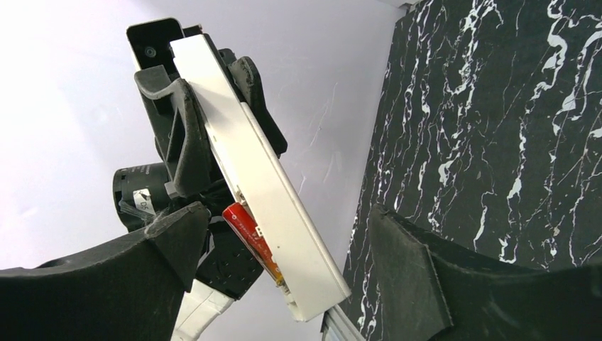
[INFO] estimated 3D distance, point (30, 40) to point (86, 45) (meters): 0.088
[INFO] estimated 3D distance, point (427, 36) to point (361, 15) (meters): 0.188
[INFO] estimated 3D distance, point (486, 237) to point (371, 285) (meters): 0.287
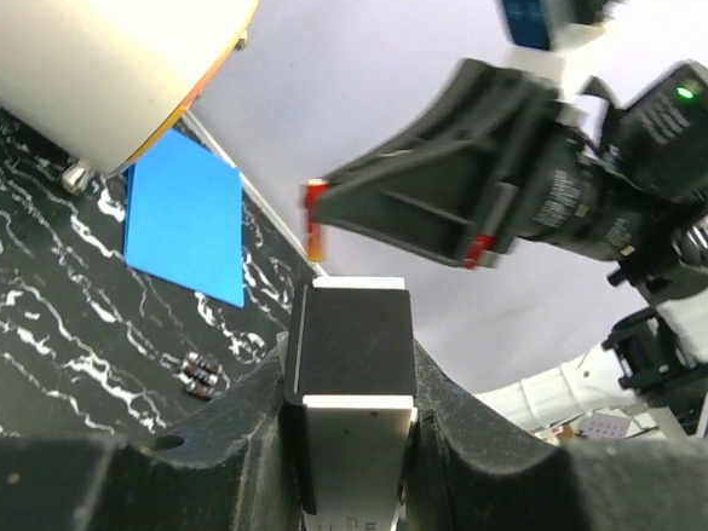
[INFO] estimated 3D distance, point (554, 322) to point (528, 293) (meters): 0.075
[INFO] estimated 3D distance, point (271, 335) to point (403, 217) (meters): 0.439
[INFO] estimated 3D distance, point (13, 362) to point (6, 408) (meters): 0.037
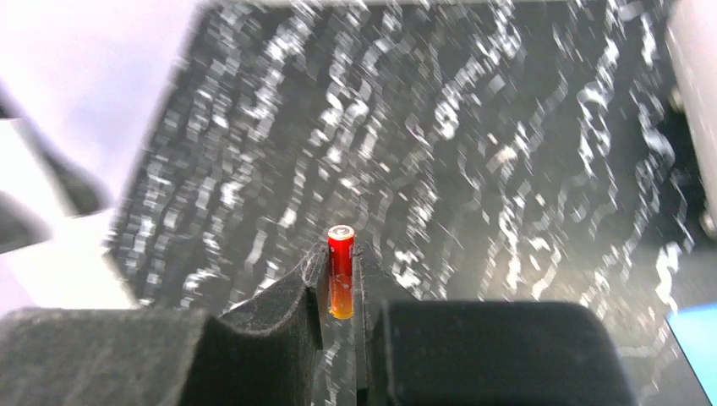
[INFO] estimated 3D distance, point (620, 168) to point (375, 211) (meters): 0.269
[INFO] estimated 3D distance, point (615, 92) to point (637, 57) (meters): 0.044
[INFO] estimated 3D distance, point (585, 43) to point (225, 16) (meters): 0.617
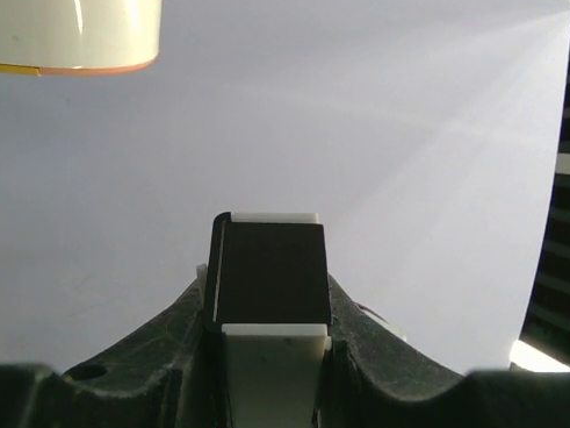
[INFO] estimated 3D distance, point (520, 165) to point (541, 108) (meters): 0.101
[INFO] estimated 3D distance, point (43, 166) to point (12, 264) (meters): 0.143
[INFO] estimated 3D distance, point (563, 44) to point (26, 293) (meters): 0.933
